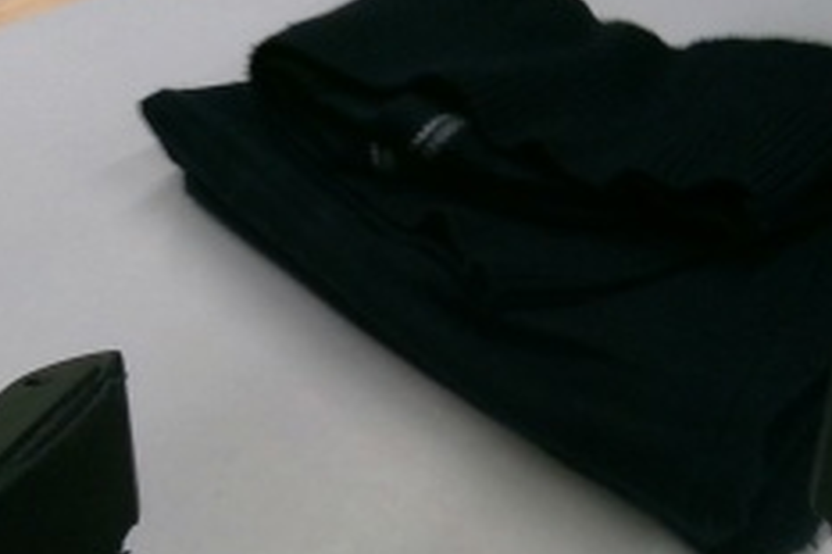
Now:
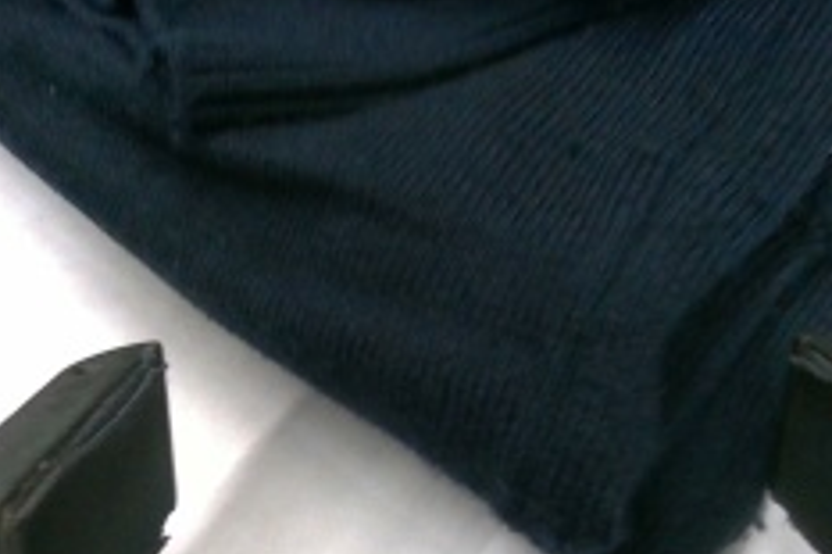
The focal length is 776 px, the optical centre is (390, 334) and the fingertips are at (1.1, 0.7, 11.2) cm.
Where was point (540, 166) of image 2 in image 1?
[692, 339]
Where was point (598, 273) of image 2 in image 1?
[729, 394]
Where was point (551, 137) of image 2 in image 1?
[695, 324]
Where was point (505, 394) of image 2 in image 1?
[683, 451]
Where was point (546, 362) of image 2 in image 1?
[704, 436]
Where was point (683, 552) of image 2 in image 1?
[768, 549]
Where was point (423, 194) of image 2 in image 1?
[631, 350]
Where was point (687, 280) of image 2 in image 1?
[775, 400]
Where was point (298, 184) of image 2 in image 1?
[558, 341]
